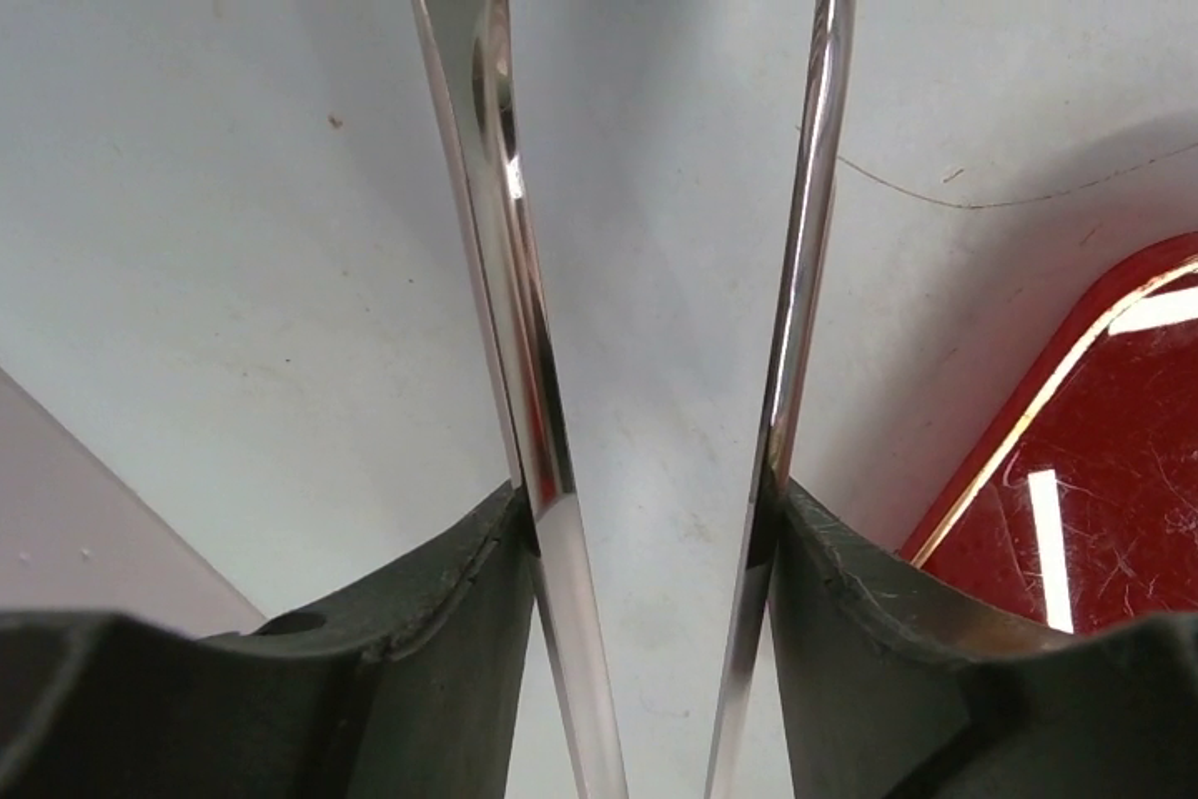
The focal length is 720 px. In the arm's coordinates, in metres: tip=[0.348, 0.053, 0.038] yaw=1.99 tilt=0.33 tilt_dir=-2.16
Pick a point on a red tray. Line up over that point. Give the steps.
Red tray: at (1185, 433)
Going straight down, the gripper lands at: (675, 405)
Offset right in the picture ≈ 0.112 m
Offset up in the picture ≈ 0.007 m, ignoring height (the point only appears below the landing spot because of the viewpoint)
Picture right, in the arm's axes = (cos(yaw), sin(yaw)) = (cos(1.99), sin(1.99)) = (-0.407, 0.913)
Picture up, in the arm's axes = (-sin(yaw), cos(yaw)) = (-0.913, -0.407)
Move = offset right * picture right + offset up * picture up = 0.112 * (-0.407, 0.913) + 0.007 * (-0.913, -0.407) = (-0.052, 0.099) m
New position = tip + move = (0.348, 0.053) + (-0.052, 0.099) = (0.296, 0.152) m
Length of the move = sqrt((-0.052)^2 + 0.099^2) = 0.112 m
Lined up before the move (within 0.02 m)? 0.112 >= 0.02, so no
